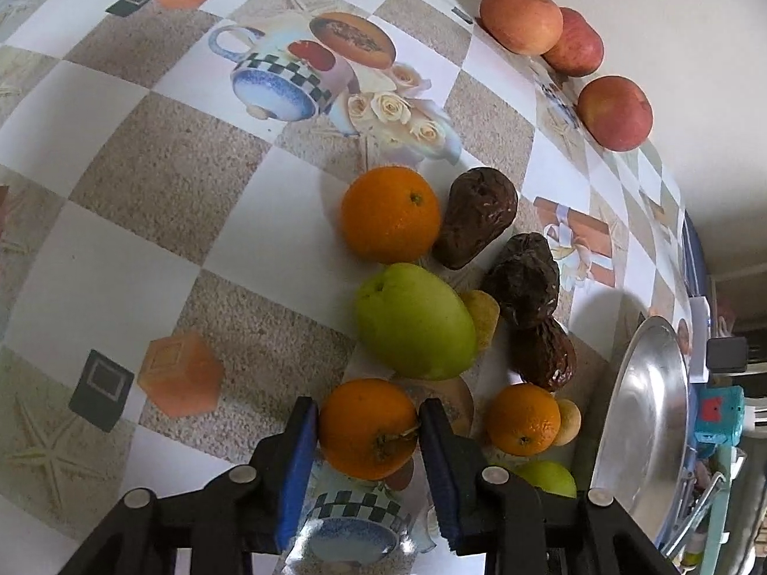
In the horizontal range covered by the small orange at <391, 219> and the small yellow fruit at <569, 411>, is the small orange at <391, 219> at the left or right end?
Left.

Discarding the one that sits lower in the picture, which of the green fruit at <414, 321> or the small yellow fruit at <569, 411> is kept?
The green fruit.

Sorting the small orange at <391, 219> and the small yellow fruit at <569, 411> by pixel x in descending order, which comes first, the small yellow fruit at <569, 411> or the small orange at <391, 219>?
The small yellow fruit.

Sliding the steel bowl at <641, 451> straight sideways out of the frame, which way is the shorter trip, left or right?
Right.

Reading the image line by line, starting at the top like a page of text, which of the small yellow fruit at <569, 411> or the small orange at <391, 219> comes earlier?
The small orange.

